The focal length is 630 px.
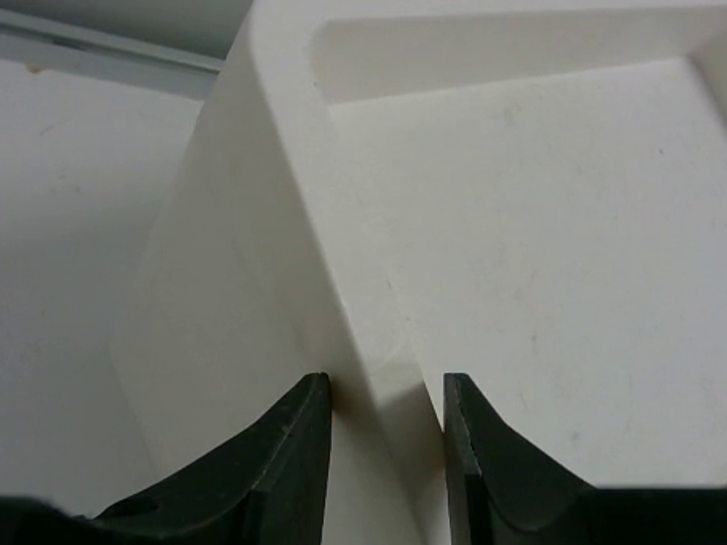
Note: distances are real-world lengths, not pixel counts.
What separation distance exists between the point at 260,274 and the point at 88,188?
0.276 meters

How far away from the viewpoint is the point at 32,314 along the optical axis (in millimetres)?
347

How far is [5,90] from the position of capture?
15.18 inches

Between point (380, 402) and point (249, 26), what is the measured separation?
81 mm

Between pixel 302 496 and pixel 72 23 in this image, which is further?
pixel 72 23

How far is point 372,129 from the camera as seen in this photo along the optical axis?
0.184 meters

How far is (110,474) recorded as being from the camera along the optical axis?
33.5cm

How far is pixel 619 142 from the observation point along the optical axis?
237 millimetres

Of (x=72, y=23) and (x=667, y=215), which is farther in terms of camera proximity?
(x=72, y=23)

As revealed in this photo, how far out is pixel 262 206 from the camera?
143mm

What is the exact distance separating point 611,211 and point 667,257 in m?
0.032

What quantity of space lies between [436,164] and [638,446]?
11.4cm

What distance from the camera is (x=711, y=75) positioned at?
0.914ft

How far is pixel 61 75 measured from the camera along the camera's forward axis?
1.326 feet

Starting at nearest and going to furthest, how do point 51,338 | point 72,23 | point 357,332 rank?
point 357,332 < point 51,338 < point 72,23

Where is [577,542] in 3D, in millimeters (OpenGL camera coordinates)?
(12, -15, -32)

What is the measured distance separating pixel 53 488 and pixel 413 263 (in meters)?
0.253

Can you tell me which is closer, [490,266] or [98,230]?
[490,266]

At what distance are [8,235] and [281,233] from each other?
0.923 feet

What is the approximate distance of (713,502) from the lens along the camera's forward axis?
0.104 ft

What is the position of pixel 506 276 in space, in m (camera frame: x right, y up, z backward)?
(0.045, -0.001, -0.192)

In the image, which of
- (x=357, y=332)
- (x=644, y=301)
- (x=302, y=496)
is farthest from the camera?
(x=644, y=301)

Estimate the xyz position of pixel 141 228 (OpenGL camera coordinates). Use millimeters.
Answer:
(-134, 26, -391)
